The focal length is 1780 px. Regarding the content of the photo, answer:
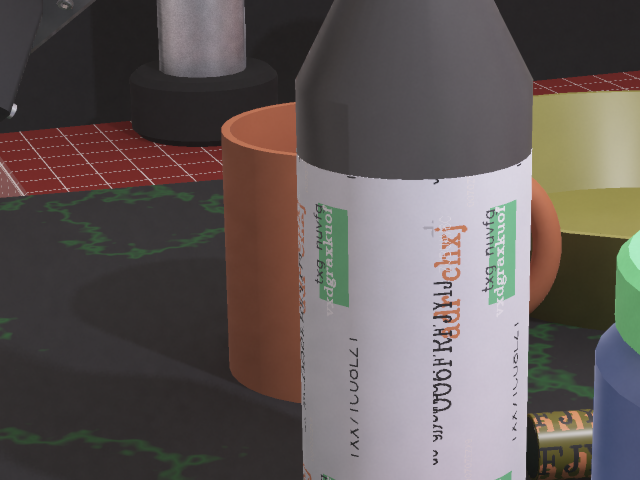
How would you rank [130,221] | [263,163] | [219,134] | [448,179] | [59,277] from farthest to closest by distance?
[219,134]
[130,221]
[59,277]
[263,163]
[448,179]

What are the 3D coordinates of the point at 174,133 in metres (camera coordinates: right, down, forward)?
(-0.078, -0.057, 0.946)

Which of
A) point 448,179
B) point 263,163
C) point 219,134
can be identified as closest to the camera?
point 448,179

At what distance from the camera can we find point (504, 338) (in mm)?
481

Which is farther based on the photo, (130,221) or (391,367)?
(130,221)

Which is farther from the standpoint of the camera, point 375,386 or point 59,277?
point 59,277

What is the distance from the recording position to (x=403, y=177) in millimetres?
457

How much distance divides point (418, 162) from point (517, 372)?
0.072 meters

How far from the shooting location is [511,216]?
47.2cm

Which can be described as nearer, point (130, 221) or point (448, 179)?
point (448, 179)

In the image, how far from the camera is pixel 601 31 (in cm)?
116.6

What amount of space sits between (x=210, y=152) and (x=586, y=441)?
43.5cm

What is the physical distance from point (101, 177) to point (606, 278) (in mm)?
327

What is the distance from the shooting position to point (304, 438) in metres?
0.507

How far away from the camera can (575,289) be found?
663 millimetres

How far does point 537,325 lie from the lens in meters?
0.681

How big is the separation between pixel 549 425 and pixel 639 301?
0.810ft

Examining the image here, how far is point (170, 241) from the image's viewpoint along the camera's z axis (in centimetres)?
79.0

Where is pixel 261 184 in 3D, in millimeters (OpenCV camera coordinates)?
(-20, -19, 595)

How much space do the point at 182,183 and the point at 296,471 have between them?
342 mm

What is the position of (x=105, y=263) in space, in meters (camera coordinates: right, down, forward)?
(-0.092, 0.010, 0.762)

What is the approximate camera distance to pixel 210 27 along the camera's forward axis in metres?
0.944

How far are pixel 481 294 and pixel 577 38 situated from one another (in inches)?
28.20
